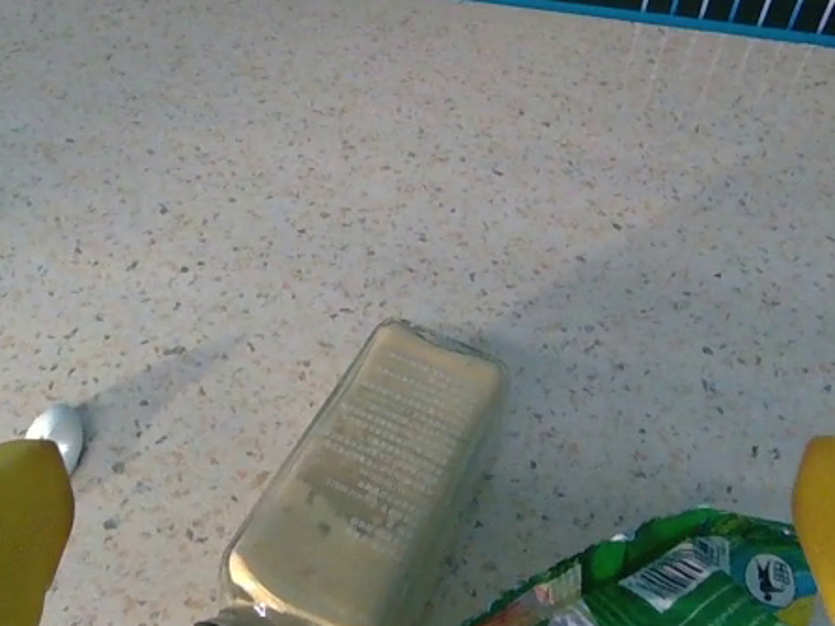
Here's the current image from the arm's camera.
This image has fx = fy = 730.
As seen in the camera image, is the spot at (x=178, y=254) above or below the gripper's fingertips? Above.
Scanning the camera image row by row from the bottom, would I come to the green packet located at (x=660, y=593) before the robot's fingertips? Yes.
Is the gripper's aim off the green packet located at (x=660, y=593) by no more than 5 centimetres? No.
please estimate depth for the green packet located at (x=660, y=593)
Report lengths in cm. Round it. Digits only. 16
